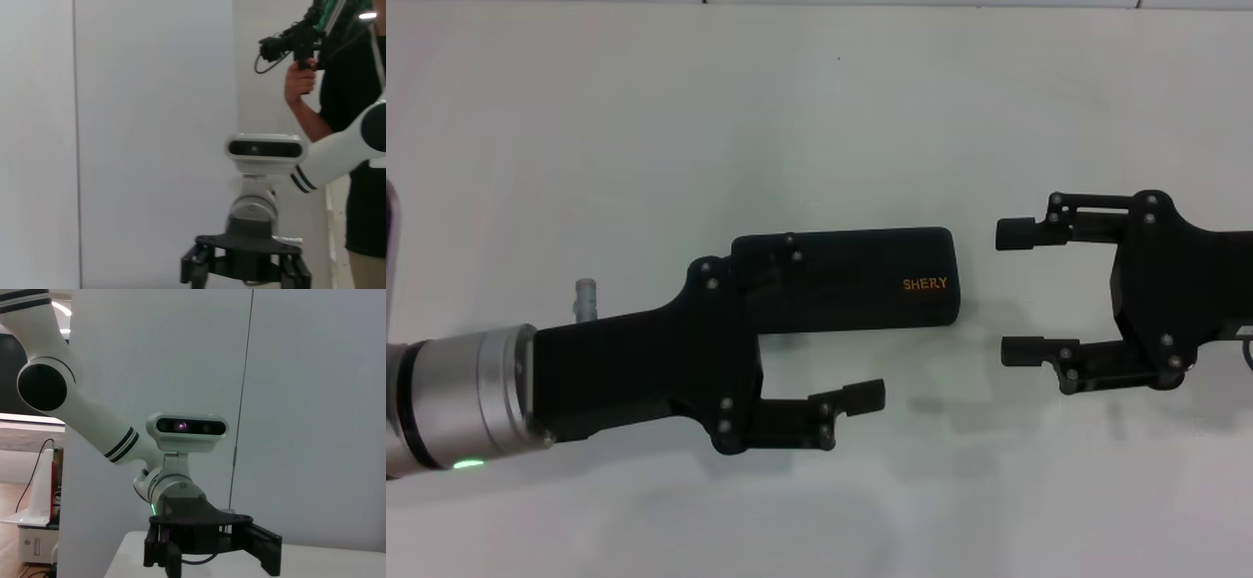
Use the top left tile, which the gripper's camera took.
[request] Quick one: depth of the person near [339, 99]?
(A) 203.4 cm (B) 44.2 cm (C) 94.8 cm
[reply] C
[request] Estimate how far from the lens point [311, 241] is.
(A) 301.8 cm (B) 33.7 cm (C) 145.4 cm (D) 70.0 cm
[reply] C
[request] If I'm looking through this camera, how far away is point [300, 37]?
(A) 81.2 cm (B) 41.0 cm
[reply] A
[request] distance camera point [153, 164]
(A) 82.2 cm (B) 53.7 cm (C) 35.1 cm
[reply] A
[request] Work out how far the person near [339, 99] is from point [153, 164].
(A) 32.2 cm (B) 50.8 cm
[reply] B
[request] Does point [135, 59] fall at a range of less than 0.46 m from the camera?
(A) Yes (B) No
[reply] B
